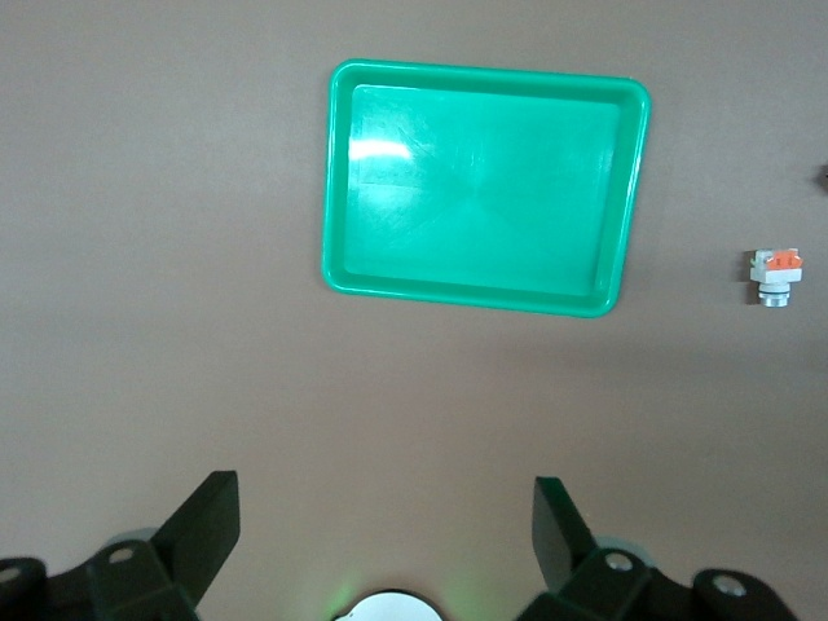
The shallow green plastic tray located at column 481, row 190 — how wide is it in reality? 0.333 metres
